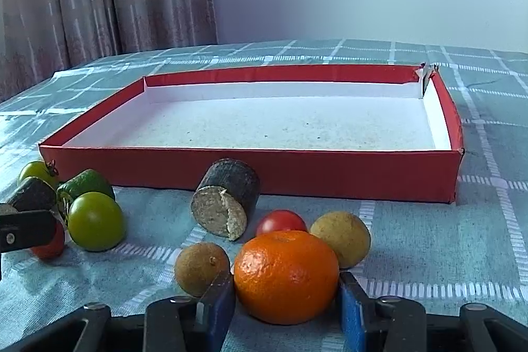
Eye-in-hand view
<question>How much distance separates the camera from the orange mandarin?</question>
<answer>5.0 inches.</answer>
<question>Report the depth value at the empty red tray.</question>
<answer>9.1 inches.</answer>
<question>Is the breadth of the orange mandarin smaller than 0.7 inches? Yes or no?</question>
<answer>No.</answer>
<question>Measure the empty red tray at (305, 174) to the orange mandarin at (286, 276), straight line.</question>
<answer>4.4 inches.</answer>
